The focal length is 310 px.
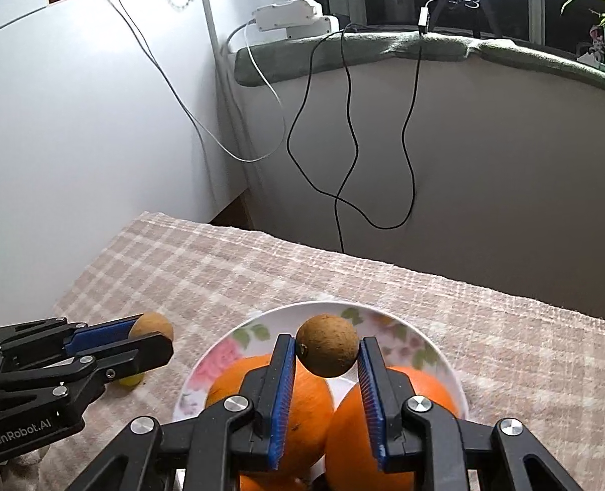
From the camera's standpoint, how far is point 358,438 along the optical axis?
10.8 centimetres

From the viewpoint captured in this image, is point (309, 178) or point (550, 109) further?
point (309, 178)

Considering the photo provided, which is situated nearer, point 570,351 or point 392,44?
point 570,351

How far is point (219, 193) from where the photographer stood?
645 mm

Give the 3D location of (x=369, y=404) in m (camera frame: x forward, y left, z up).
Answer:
(0.082, -0.020, -0.047)

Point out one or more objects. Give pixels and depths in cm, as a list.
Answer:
- plate (386, 337): 19.2 cm

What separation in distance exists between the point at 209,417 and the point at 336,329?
57 millimetres

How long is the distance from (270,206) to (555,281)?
2.096 ft

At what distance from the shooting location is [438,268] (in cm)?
58.8

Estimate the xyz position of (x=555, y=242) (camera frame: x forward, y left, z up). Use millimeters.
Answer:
(413, -442, 14)

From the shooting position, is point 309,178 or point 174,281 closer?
point 174,281

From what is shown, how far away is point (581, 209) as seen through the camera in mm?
351

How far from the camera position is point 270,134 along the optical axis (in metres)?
0.588

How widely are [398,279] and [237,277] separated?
6.06 inches

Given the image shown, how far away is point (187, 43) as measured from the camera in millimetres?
460

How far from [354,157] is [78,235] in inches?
18.47

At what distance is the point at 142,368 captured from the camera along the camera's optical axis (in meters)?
0.133

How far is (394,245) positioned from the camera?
606mm
